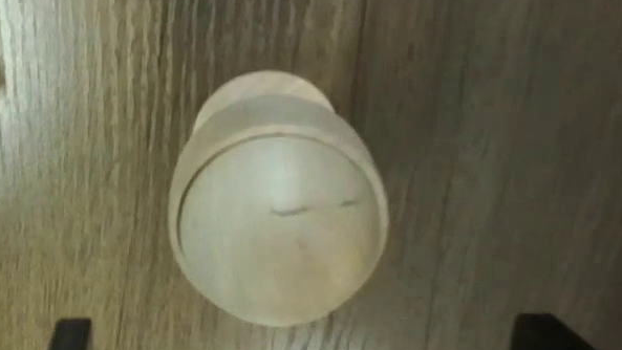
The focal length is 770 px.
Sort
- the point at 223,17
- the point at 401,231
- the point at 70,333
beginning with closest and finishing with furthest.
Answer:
1. the point at 70,333
2. the point at 223,17
3. the point at 401,231

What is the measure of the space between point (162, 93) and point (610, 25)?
4.55 inches

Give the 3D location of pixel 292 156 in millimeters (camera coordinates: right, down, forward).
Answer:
(-4, -3, 151)

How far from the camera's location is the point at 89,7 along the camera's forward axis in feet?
0.659

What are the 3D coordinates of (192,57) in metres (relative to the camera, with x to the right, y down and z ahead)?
(-0.032, -0.032, 0.208)

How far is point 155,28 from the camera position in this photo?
0.204 metres

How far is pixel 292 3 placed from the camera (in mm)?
206

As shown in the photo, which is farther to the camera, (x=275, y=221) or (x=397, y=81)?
(x=397, y=81)

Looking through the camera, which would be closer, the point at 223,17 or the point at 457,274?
the point at 223,17

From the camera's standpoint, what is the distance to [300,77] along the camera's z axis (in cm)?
21.3

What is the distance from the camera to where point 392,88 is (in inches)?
8.52

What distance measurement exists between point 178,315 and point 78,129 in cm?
6.7

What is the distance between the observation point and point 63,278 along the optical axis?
0.228 meters

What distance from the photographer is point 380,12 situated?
209 mm

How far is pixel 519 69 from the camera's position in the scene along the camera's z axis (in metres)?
0.218

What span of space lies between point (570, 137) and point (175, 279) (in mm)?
117

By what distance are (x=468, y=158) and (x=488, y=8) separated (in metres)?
0.040

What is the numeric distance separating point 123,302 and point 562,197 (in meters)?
0.132

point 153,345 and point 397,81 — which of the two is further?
point 153,345

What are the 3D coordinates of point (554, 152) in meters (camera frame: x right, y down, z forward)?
(0.065, -0.005, 0.227)

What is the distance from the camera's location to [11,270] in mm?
226

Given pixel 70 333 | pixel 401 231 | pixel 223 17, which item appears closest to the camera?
pixel 70 333

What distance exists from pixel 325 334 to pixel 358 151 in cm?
10.1
